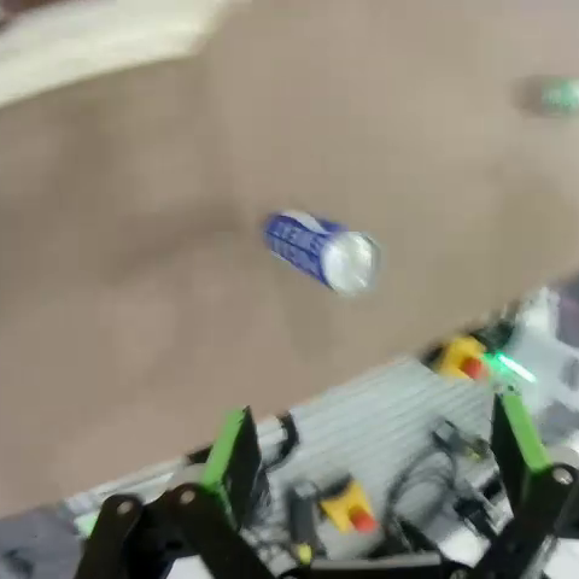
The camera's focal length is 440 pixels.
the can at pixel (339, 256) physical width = 47 millimetres
